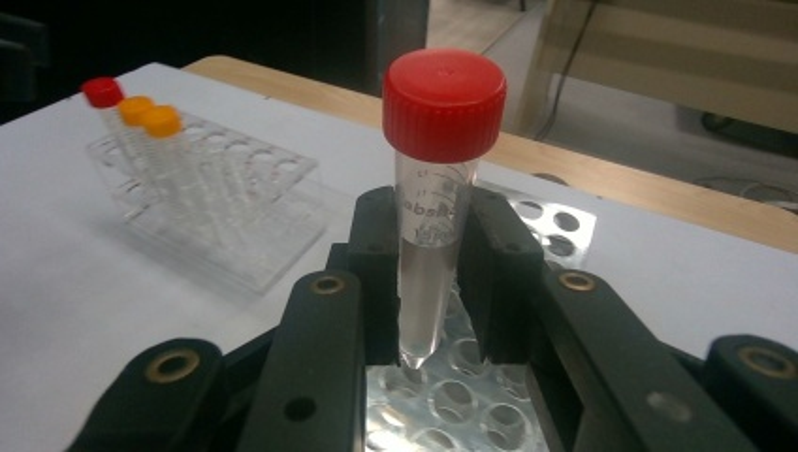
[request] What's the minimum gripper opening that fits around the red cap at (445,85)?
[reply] 17 mm
